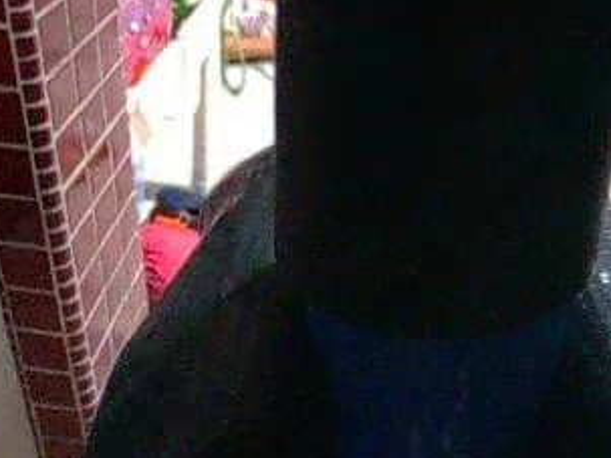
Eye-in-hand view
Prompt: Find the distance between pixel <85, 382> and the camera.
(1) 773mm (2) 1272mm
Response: (1) 773mm

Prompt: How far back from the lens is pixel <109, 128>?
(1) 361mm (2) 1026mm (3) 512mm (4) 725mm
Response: (4) 725mm

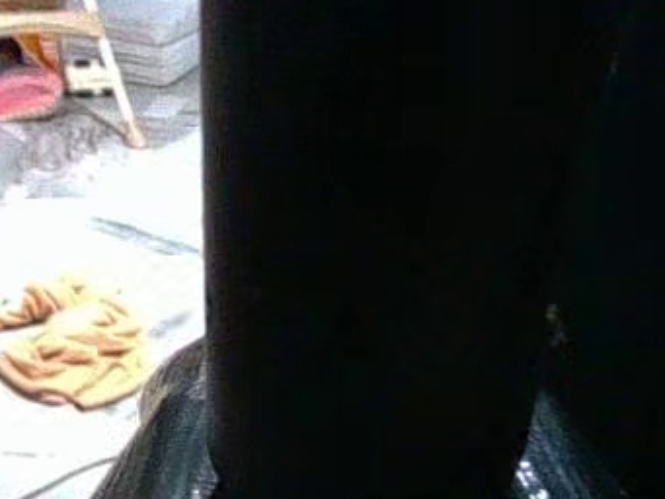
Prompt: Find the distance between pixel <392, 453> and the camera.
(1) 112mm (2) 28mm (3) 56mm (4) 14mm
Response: (3) 56mm

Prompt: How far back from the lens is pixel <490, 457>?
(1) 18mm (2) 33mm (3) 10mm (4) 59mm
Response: (4) 59mm

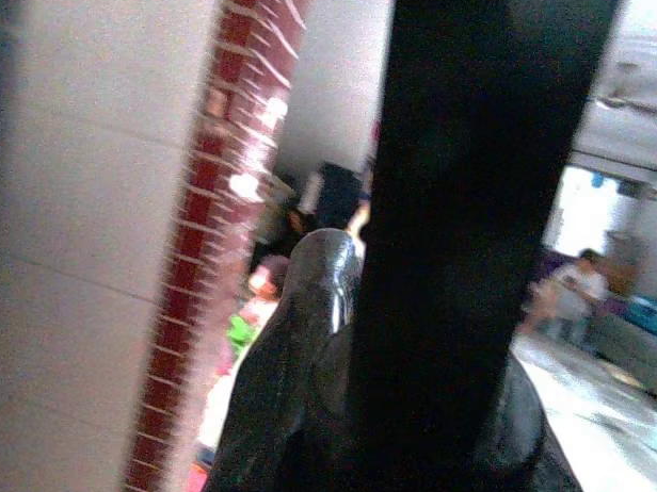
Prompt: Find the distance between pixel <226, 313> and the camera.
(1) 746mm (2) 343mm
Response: (1) 746mm

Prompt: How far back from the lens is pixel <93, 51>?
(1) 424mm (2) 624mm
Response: (2) 624mm

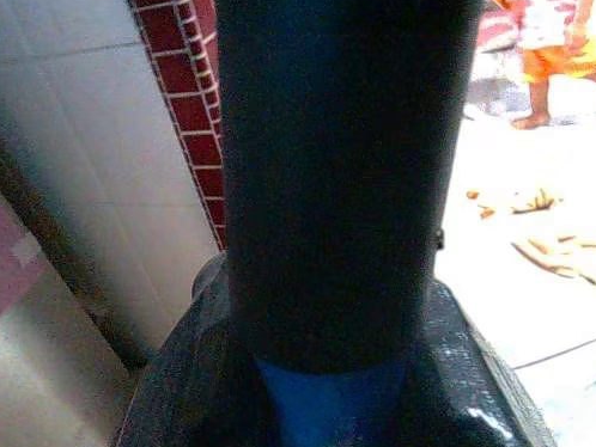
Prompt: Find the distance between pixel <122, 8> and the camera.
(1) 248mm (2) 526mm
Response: (2) 526mm

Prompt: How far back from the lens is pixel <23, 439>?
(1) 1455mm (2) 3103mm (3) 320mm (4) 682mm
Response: (4) 682mm

